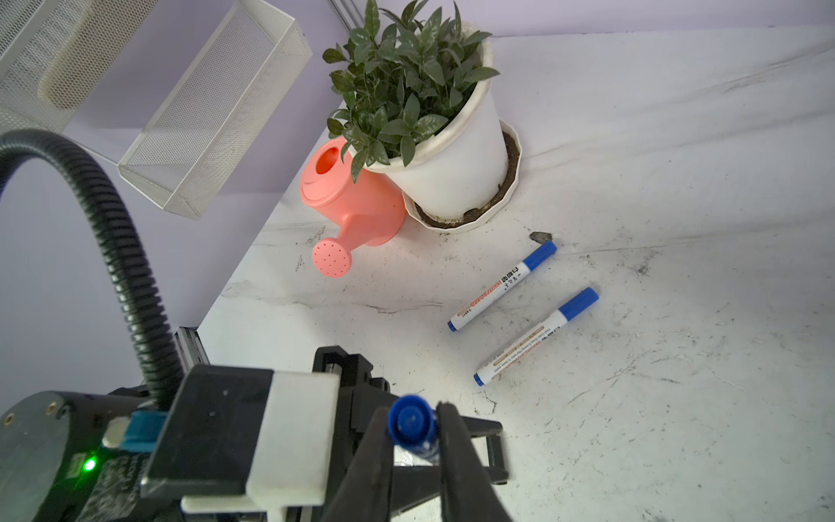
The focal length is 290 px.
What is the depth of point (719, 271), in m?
0.238
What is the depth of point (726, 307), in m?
0.229
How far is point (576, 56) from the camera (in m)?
0.379
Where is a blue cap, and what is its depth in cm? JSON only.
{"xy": [411, 423], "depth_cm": 7.8}
